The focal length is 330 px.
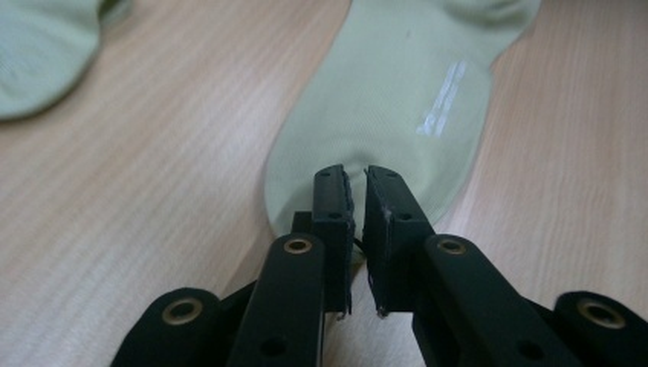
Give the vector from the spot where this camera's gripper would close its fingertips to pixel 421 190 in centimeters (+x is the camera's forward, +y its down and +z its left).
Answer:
(0.9, -0.5, -2.6)

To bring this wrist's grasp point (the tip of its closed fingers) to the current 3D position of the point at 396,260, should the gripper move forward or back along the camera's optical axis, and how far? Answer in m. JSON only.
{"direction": "back", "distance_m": 0.038}

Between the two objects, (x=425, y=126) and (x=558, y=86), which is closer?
(x=425, y=126)

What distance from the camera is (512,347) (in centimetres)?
4.6

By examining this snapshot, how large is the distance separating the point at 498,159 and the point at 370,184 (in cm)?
7.9

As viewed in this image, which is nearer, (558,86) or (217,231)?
(217,231)

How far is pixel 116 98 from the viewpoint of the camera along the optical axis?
13.0 cm

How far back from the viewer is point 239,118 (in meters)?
0.134

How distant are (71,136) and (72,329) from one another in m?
0.068

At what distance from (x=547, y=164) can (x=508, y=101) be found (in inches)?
1.38

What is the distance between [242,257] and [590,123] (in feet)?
0.563

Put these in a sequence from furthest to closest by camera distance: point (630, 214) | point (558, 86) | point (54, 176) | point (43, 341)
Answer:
point (558, 86)
point (630, 214)
point (54, 176)
point (43, 341)

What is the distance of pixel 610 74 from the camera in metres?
0.178

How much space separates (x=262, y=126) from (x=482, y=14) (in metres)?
0.138

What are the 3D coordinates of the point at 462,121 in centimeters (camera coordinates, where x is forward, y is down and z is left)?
(14.5, -2.7, -6.0)

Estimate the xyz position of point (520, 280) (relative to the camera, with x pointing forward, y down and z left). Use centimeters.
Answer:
(11.8, 3.5, -7.0)

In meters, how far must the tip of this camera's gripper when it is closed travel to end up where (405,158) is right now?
0.027

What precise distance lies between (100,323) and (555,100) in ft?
0.683

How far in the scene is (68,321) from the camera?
94 mm

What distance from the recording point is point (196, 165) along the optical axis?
122 mm

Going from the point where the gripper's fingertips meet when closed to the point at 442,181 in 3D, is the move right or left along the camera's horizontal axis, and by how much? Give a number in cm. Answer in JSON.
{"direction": "right", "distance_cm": 3.6}

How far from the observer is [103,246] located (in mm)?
105

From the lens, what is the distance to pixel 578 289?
0.390 feet

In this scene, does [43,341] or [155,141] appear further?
[155,141]

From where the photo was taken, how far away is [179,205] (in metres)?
0.114

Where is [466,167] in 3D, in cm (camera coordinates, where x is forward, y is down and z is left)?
(13.4, -0.7, -5.8)

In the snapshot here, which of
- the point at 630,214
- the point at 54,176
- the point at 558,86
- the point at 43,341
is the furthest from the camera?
the point at 558,86
